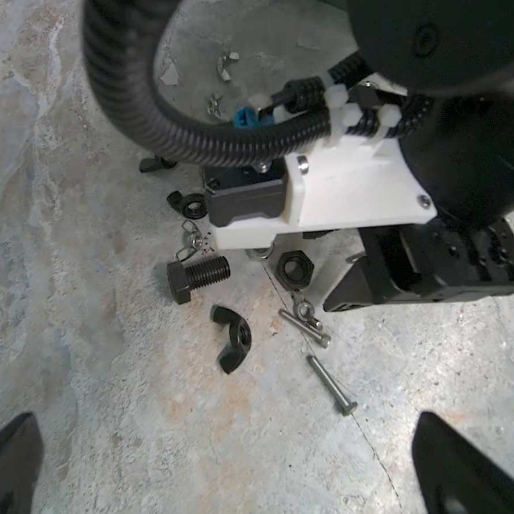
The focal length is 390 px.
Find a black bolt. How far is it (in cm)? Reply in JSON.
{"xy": [210, 271], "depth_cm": 26.2}
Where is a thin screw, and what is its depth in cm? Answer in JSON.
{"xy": [345, 403], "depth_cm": 24.5}
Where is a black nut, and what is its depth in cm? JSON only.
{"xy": [295, 268], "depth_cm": 27.5}
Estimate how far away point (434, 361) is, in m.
0.258
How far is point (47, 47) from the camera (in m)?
0.332
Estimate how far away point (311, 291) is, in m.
0.272
